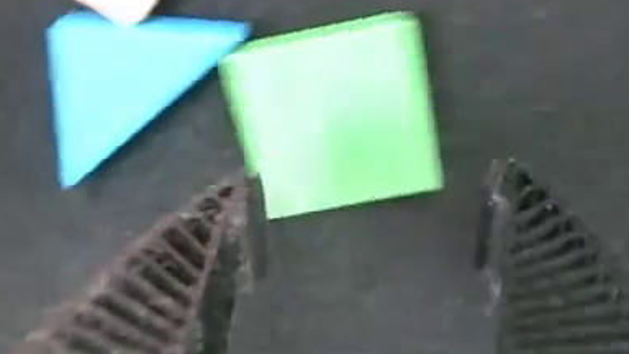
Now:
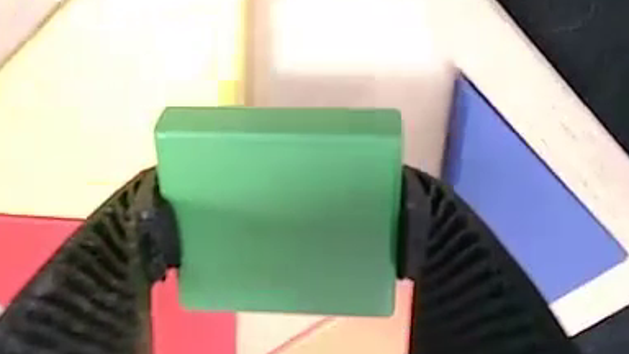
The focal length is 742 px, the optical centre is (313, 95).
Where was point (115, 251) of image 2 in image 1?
on the gripper
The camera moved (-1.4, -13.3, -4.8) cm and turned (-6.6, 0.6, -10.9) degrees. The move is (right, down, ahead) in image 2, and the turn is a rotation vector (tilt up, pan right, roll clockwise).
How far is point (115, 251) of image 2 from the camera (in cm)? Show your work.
Same point in image 1: it moves with the camera, so can't triangulate
Depth ≈ 10.5 cm
